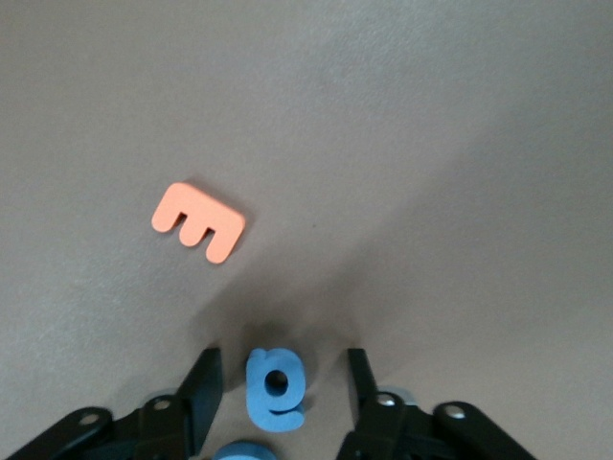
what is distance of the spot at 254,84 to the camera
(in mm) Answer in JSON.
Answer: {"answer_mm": 142}
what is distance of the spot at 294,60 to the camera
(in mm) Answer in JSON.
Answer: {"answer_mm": 141}
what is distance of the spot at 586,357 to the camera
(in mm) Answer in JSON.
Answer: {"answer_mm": 160}
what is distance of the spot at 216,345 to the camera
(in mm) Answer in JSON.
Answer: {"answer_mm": 153}
